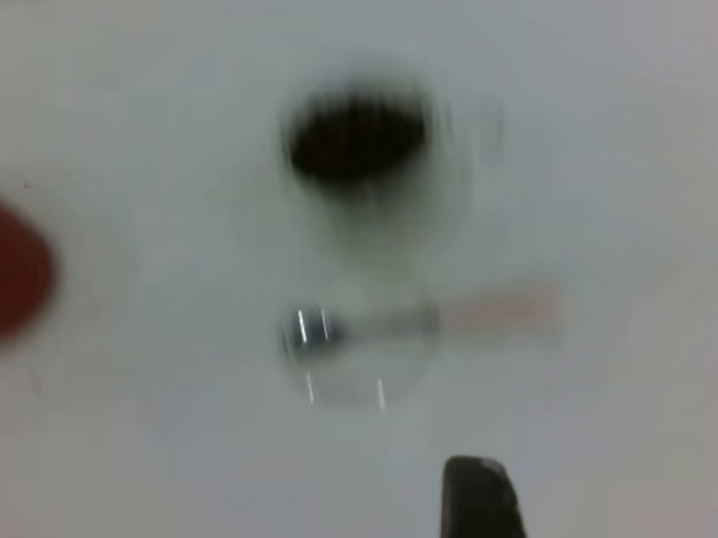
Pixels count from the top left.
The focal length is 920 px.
Find the depth of the spot at (x=76, y=202).
0.570 metres
What's the z-distance of the spot at (x=428, y=517) from the camera?
0.446 metres
Please tell me the depth of the spot at (x=376, y=84) as seen from the camera.
0.570 metres
What's the depth to the spot at (x=289, y=215)?
0.537 metres
